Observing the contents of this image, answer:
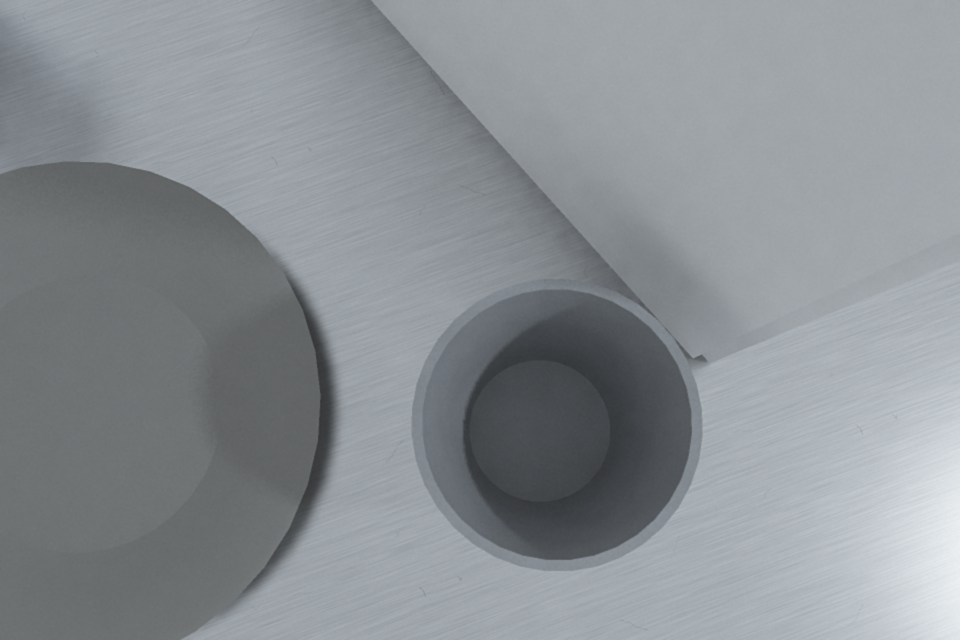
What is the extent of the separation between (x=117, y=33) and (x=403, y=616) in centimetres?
24.7

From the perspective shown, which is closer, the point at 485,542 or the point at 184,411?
the point at 485,542

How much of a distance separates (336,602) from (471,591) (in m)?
0.048

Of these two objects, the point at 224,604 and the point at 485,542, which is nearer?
the point at 485,542

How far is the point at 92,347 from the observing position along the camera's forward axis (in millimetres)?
357

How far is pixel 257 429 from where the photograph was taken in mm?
345

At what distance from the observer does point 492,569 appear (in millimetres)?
349

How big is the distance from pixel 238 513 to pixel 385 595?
0.196 feet

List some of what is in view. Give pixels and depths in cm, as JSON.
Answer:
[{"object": "cup", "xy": [557, 425], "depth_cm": 35.2}]

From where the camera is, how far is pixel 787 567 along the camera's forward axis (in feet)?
1.145

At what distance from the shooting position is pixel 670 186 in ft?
0.830

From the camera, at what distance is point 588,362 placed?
338 millimetres

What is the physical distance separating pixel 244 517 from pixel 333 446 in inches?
1.58

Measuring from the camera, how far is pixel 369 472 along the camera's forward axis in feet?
1.162

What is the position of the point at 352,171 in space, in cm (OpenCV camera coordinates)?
(-4.8, -5.6, 37.0)

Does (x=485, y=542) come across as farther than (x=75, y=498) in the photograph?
No

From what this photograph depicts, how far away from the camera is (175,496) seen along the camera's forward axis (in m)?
0.349

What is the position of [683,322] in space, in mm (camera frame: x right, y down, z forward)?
(70, 1, 336)
